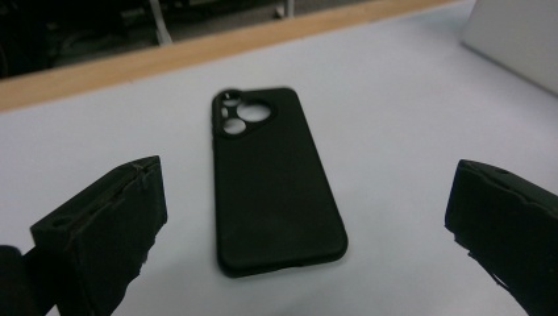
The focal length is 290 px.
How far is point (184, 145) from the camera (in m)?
0.228
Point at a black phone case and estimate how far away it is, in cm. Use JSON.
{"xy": [279, 223], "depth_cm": 17.4}
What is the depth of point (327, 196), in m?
0.187
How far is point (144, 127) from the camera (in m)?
0.241
